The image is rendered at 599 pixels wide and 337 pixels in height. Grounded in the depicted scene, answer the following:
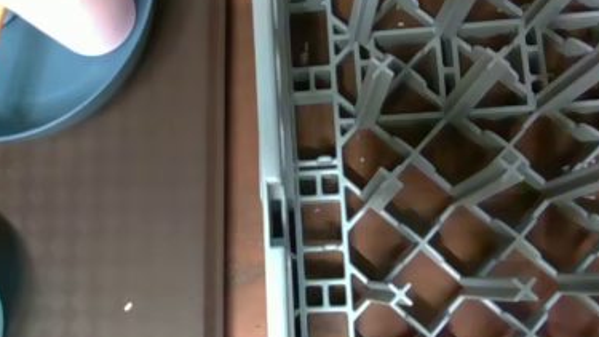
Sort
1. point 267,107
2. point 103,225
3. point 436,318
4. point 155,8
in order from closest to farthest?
point 267,107, point 436,318, point 103,225, point 155,8

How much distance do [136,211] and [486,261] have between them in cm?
21.8

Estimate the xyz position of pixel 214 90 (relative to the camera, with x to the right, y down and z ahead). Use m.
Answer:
(-0.057, -0.052, 0.348)

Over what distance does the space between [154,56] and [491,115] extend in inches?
8.68

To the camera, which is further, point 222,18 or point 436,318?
point 222,18

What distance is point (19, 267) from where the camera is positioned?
32.5cm

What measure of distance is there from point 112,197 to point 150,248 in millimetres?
44

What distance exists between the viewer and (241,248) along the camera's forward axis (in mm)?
327

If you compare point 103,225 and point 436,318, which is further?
point 103,225

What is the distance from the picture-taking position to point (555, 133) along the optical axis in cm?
33.6

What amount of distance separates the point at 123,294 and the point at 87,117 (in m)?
0.125

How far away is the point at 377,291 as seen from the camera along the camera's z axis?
30.1cm

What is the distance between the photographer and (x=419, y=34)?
33.8 cm

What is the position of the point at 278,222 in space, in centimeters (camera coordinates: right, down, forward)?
(-1.0, 2.6, 24.5)

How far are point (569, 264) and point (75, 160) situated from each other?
318 millimetres

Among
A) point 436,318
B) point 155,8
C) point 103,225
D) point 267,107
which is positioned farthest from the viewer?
point 155,8

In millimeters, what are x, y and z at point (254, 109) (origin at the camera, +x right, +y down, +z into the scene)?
(-31, -39, 346)

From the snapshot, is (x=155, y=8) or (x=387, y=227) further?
(x=155, y=8)

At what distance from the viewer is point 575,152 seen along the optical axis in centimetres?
33.6

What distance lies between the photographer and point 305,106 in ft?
1.130

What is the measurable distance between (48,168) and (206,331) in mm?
156

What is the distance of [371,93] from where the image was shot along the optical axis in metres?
0.280

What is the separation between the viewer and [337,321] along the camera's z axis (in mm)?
313
